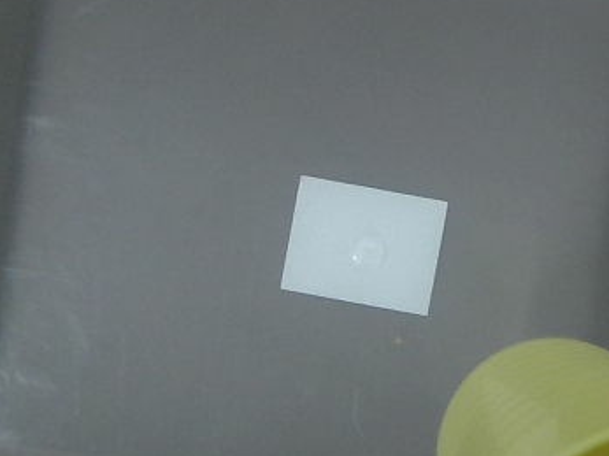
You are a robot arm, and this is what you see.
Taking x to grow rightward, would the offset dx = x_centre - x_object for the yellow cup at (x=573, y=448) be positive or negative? negative
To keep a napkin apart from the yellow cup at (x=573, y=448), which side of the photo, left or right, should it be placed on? left
